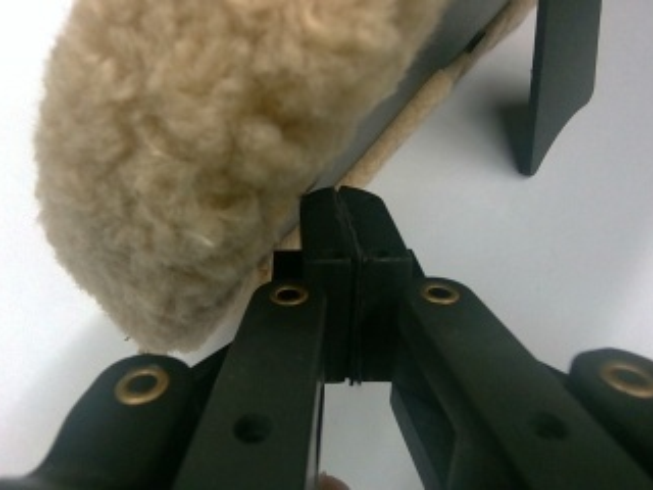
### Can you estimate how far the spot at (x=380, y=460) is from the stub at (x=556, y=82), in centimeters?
I'd say 12.9 cm.

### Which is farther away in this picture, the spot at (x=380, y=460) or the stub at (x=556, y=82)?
The stub at (x=556, y=82) is the more distant one.

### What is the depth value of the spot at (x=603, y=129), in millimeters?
Its depth is about 175 mm.

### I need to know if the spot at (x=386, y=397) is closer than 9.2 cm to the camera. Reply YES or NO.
NO.

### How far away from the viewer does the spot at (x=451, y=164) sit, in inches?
It's about 6.6 in away.

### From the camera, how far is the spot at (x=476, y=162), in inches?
It's about 6.6 in away.

